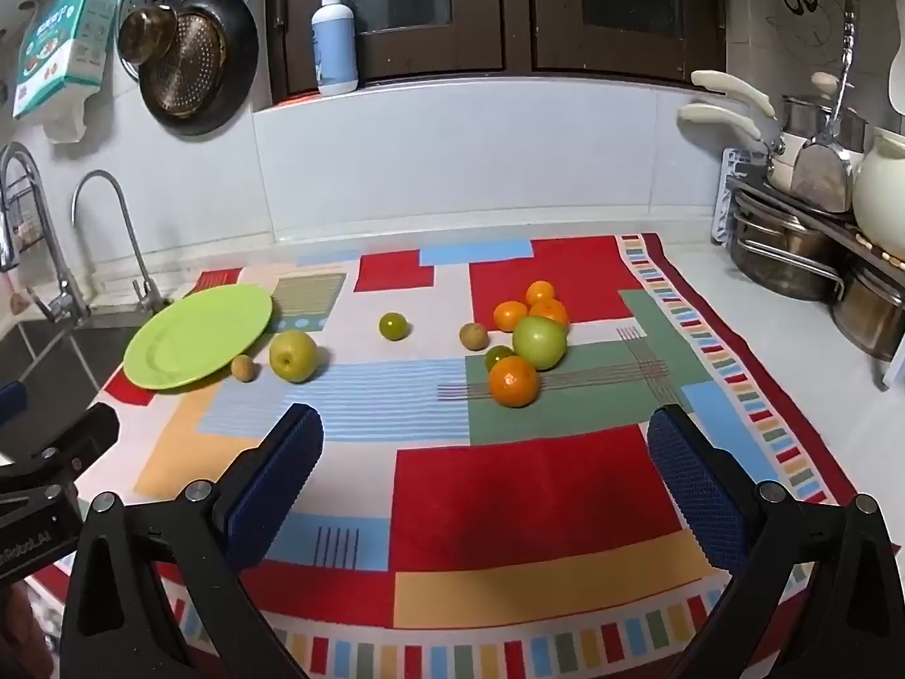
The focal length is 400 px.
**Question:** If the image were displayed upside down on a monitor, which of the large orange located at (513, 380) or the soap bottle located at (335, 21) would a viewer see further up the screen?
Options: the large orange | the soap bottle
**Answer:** the large orange

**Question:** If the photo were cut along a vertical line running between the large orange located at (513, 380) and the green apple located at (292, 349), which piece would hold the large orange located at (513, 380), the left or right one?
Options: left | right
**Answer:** right

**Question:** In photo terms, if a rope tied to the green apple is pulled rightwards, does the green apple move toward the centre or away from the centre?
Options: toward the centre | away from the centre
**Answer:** toward the centre

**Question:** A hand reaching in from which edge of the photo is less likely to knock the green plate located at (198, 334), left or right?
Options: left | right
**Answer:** right

